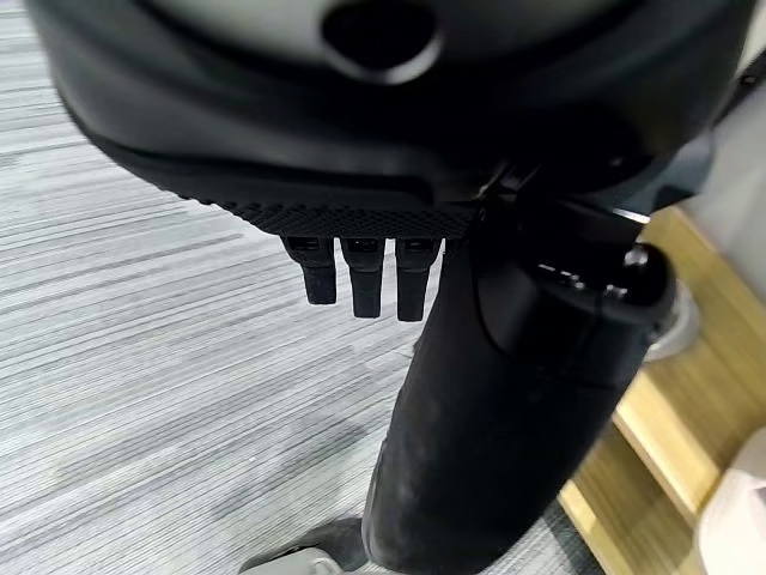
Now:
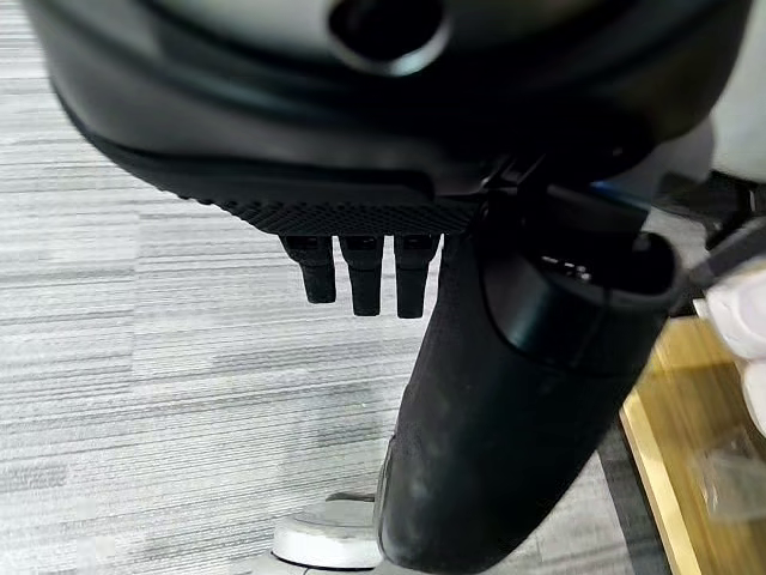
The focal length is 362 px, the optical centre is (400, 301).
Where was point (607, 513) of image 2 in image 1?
hidden
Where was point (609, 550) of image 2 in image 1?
hidden
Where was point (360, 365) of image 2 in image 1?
[237, 420]
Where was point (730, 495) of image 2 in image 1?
hidden
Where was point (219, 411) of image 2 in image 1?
[81, 530]
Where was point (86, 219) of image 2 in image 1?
out of view
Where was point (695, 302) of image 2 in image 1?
hidden
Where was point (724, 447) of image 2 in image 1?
hidden
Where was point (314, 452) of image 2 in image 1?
[208, 529]
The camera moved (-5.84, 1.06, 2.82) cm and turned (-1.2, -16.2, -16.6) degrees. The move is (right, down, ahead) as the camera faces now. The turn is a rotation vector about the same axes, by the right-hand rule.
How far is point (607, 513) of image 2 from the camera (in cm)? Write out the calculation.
In image 1: hidden, so can't triangulate
Estimated depth ~ 53.8 cm
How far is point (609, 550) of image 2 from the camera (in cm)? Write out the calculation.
In image 1: hidden, so can't triangulate
Estimated depth ~ 52.0 cm
